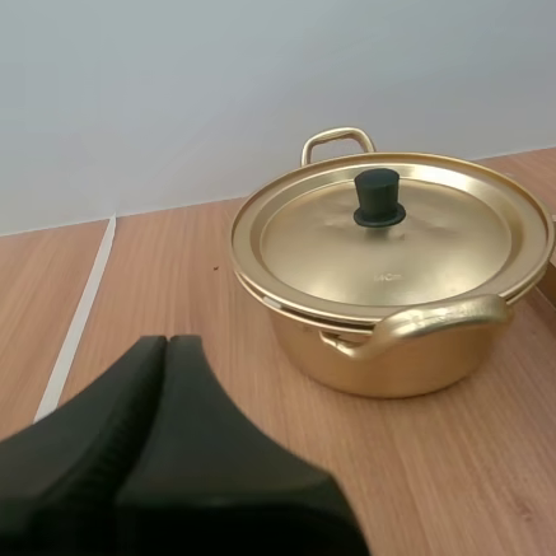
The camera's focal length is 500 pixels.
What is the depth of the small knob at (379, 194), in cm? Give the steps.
Physical size: about 3.2 cm
Opposite edges: (379, 168), (379, 228)
Size in pixels = 228 - 168 = 60 px
Depth = focal length * physical size / size in pixels = 500 * 3.2 / 60 = 26.7 cm
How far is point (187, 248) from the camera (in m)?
0.433
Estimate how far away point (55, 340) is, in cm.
35.8
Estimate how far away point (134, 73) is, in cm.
42.4
